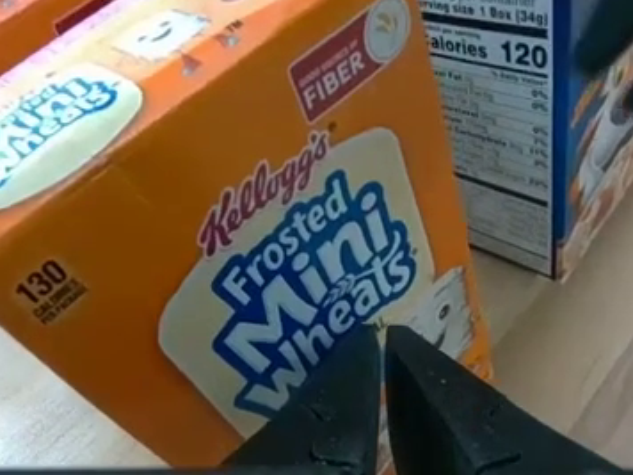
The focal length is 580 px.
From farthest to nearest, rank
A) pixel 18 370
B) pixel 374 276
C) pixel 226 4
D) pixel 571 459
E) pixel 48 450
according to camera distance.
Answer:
pixel 18 370 > pixel 48 450 > pixel 374 276 > pixel 226 4 > pixel 571 459

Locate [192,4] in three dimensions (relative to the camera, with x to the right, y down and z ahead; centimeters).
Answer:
(-1.8, -3.3, 8.4)

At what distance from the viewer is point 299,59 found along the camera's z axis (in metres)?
0.078

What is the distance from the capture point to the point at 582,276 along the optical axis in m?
0.230

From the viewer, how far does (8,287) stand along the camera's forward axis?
0.064m

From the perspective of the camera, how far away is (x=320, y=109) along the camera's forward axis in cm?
8.4

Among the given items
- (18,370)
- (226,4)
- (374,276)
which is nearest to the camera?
(226,4)

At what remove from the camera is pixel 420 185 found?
0.348 ft

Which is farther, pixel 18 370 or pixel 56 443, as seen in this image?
pixel 18 370

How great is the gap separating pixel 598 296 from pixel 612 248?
2.6cm

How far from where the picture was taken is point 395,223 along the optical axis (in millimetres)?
106

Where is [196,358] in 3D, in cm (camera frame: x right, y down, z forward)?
(-1.8, 1.8, 8.6)

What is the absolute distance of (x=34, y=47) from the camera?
0.112 meters

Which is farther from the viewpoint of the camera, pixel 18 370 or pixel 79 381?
pixel 18 370

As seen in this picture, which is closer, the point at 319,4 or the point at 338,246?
the point at 319,4

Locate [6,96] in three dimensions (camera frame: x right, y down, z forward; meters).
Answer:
(-0.043, -0.019, 0.080)

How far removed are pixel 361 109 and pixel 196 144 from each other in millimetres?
29

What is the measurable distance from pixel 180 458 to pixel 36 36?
0.083 meters

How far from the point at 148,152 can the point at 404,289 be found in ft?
0.209

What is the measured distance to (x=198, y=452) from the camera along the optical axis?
9.6 cm

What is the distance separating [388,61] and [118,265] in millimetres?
50

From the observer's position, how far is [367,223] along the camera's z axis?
0.100m
